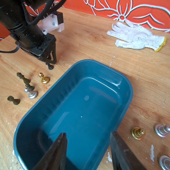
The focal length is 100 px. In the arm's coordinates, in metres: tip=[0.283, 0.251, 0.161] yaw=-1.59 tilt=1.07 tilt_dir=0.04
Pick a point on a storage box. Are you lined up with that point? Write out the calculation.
Storage box: pixel (129, 95)
Going straight down, the gripper lands at: (95, 146)
Error right in the picture: about 0.076 m
Error up in the picture: about 0.083 m
Picture right, in the arm's axes = (cos(yaw), sin(yaw)) = (cos(-1.59), sin(-1.59)) = (-0.019, -1.000)
Picture up, in the arm's axes = (-sin(yaw), cos(yaw)) = (1.000, -0.019)
Move = error right * picture right + error up * picture up = 0.076 * (-0.019, -1.000) + 0.083 * (1.000, -0.019) = (0.082, -0.078) m
Target = tip + move = (0.283, 0.251) + (0.082, -0.078) = (0.365, 0.173) m
Distance to move = sqrt(0.082^2 + (-0.078)^2) = 0.113 m
Lined up (within 0.02 m)? 0.113 >= 0.02, so no
